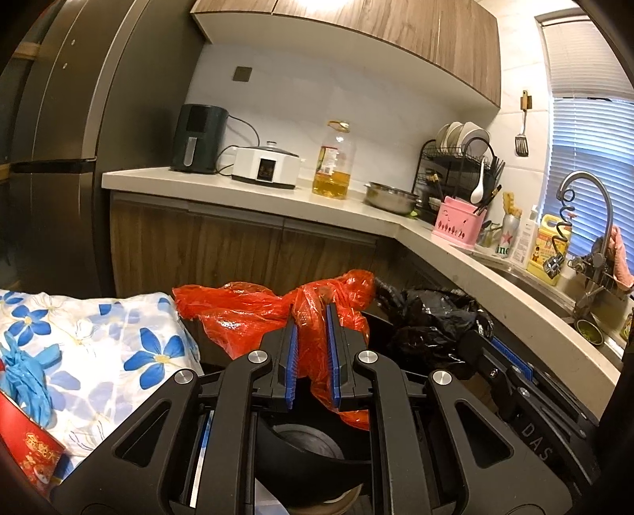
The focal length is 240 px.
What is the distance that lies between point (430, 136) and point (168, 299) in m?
1.454

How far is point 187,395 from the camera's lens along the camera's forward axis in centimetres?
5.6

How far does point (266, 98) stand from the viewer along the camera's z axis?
102.5 centimetres

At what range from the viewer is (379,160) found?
120.4 cm

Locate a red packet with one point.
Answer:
[32, 456]

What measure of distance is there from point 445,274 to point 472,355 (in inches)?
15.12

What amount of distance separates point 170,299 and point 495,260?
0.934 m

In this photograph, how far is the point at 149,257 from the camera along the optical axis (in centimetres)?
66.4

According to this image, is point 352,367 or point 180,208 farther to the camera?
point 180,208

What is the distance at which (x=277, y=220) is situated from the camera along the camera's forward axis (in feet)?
2.249

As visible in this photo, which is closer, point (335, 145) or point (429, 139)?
point (335, 145)

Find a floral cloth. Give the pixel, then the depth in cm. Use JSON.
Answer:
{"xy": [119, 337], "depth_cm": 24.1}

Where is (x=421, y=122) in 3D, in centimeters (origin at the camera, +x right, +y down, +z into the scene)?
(61.4, -74.7, 114.9)

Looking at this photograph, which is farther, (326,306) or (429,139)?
(429,139)

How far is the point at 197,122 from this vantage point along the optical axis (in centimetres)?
81.6

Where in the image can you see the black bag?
(432, 321)

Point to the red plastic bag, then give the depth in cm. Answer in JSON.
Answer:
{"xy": [238, 313], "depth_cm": 13.5}

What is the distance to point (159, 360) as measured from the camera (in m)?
0.240

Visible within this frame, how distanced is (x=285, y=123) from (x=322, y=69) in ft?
1.248

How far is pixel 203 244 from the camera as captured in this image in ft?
2.221

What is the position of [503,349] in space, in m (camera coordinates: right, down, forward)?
(0.128, 0.065, 0.116)
